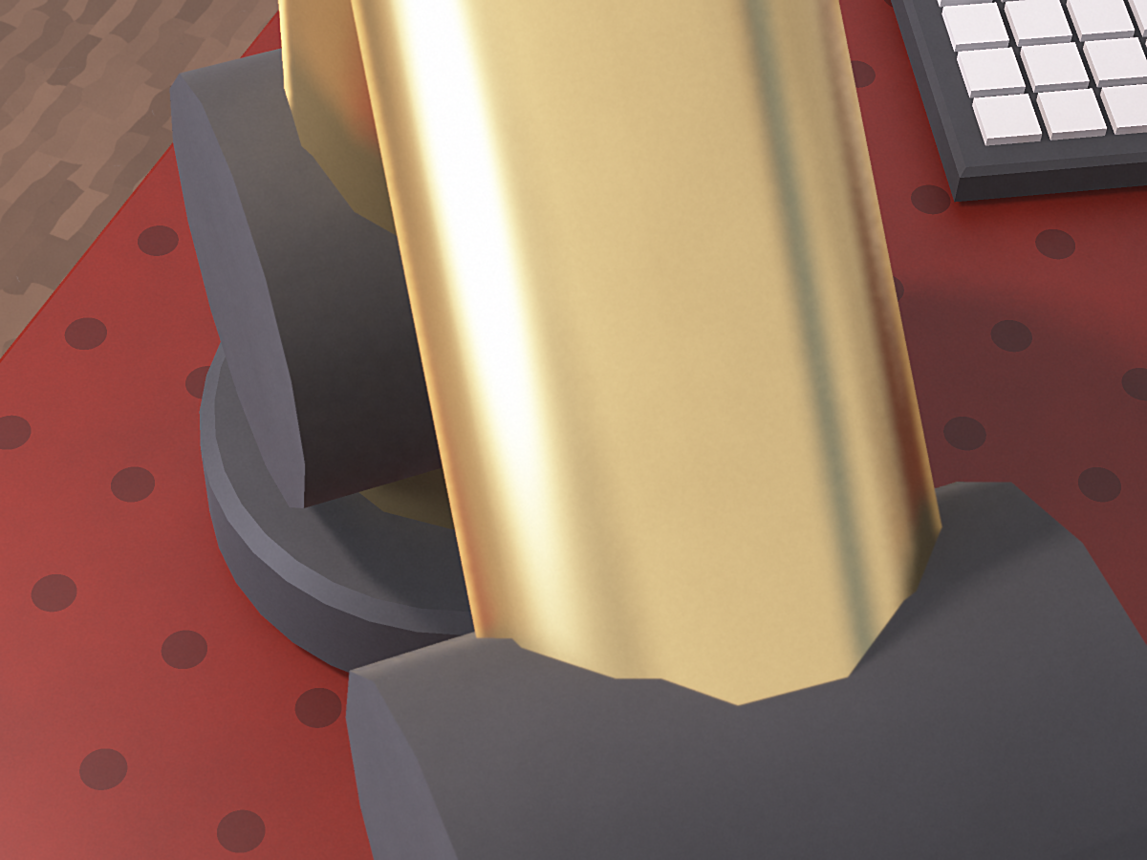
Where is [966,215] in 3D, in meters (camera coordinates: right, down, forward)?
(0.112, -0.061, 0.718)

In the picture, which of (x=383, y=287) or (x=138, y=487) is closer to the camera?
(x=383, y=287)

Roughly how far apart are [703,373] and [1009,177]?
0.362 meters

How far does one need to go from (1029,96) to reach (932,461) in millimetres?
128

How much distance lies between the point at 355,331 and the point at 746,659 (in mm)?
175

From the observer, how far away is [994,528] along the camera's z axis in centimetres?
39.9

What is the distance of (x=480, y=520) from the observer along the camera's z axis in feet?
1.288

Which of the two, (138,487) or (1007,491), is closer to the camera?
(1007,491)

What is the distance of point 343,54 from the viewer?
1.593ft

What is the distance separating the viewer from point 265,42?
2.466ft

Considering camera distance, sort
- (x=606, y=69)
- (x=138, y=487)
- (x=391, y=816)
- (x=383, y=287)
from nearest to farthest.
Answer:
1. (x=606, y=69)
2. (x=391, y=816)
3. (x=383, y=287)
4. (x=138, y=487)

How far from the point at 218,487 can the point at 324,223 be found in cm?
11.4

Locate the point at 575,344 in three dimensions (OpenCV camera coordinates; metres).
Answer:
(0.000, -0.013, 0.375)

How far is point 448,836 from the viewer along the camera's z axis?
0.357 metres

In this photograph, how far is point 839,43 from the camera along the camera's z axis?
39.8 cm

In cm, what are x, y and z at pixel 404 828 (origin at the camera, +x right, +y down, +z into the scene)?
(-2.6, 6.3, 39.7)

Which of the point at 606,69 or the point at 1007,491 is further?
the point at 1007,491

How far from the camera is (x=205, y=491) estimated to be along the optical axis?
65.1 centimetres

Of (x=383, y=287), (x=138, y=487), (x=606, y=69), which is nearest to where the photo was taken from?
(x=606, y=69)

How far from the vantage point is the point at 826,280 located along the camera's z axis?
15.05 inches

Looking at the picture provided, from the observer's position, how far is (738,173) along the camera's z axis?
375mm

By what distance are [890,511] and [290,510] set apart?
0.250 meters

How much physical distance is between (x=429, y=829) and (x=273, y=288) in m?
0.174
